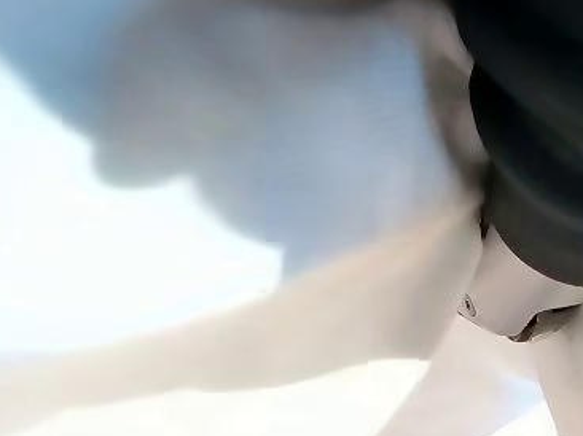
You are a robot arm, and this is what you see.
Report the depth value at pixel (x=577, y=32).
Around 6cm.
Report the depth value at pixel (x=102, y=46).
Around 9cm.
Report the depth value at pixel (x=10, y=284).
Around 10cm.
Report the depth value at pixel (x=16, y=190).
Around 9cm.
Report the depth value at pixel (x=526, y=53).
Around 7cm.
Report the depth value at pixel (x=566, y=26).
Around 6cm.
